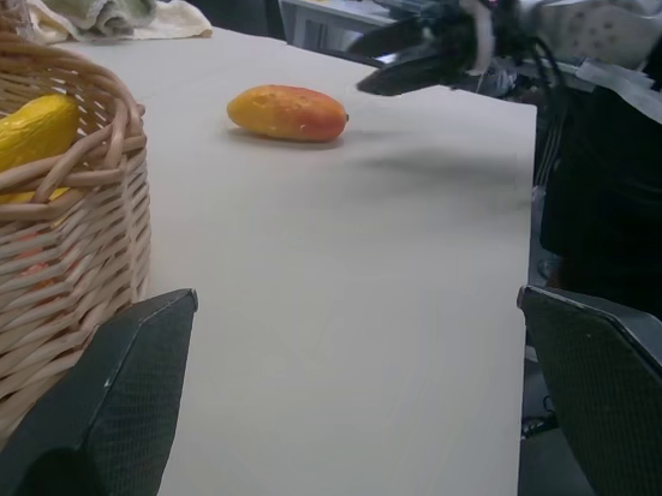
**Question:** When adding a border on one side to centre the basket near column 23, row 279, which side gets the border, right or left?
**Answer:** left

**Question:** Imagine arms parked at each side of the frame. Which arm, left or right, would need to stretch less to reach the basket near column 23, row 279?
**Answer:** left

